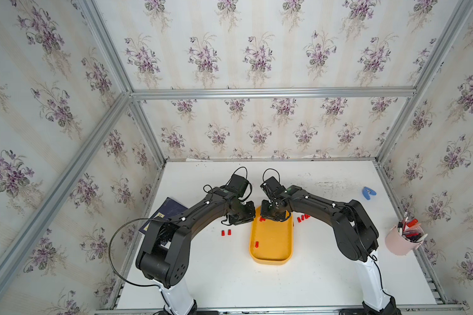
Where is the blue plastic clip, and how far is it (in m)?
(366, 191), 1.084 m
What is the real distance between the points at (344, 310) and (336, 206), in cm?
40.8
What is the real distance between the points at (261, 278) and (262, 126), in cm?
68.7
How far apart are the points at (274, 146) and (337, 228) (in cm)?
72.6
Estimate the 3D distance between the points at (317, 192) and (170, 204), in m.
0.68
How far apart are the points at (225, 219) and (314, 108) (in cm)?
65.7
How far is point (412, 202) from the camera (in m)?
1.04
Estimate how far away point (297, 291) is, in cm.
82.0
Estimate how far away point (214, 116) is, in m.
1.07
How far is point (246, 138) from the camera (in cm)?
117.2
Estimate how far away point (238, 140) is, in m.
1.18
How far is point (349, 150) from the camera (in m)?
1.24
